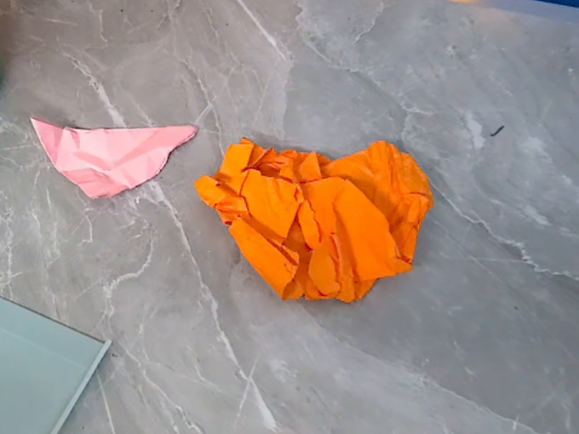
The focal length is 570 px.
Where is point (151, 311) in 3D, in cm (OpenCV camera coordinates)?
(-7.8, 5.0, 31.6)

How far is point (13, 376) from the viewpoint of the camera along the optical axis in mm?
293

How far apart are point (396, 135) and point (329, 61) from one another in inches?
2.70

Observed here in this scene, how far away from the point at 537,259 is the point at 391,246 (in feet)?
0.27

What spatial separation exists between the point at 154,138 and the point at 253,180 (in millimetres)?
79

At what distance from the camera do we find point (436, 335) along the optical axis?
1.051 ft

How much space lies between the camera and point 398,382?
0.31 metres

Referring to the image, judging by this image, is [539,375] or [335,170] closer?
[539,375]

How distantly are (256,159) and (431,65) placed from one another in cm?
13.6

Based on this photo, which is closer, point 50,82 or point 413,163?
point 413,163

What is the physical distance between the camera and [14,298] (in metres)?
0.31

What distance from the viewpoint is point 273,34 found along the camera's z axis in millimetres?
411

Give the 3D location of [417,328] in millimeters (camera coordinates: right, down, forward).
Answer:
(60, 53, 321)

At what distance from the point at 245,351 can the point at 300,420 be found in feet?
0.14

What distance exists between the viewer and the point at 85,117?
1.227 ft

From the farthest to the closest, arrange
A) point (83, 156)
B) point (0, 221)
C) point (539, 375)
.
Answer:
point (83, 156) > point (0, 221) > point (539, 375)

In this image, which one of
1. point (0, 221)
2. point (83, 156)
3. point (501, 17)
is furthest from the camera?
point (501, 17)

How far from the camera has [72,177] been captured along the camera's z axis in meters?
0.35

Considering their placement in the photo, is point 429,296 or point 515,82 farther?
point 515,82

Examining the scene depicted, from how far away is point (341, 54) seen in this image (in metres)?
0.40

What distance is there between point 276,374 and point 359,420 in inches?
1.72

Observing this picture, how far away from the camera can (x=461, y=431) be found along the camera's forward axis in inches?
11.83

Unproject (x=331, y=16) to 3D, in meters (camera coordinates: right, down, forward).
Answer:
(0.025, -0.133, 0.420)
